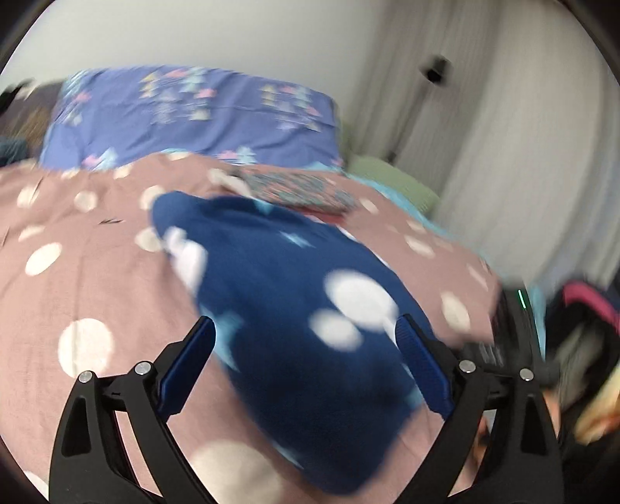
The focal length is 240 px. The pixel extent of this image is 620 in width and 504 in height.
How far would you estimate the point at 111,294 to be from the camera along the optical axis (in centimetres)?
19.1

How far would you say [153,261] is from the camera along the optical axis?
255mm

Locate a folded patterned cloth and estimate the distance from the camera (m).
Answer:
[298, 190], 0.467 m

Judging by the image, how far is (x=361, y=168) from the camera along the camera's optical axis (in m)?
1.286

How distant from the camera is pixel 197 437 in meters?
0.124

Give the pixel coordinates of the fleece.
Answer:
(295, 306)

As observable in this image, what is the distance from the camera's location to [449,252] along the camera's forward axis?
545 mm

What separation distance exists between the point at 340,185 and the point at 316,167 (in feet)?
0.968

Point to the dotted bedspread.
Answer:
(78,240)

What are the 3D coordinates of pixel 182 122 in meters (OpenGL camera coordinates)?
(-0.515, 0.537, -0.781)

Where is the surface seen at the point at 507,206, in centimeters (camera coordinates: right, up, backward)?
(95.1, 22.1, -83.0)

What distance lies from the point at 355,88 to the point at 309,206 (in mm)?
1513

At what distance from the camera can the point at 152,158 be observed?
21.69 inches

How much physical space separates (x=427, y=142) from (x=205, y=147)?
3.764 feet

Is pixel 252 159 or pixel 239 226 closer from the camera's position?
pixel 239 226

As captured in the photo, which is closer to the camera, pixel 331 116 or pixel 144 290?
pixel 144 290

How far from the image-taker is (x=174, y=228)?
0.218 metres

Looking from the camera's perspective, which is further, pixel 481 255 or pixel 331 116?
pixel 331 116

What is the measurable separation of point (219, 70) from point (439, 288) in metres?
1.187

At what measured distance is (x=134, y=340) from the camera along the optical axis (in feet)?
0.548
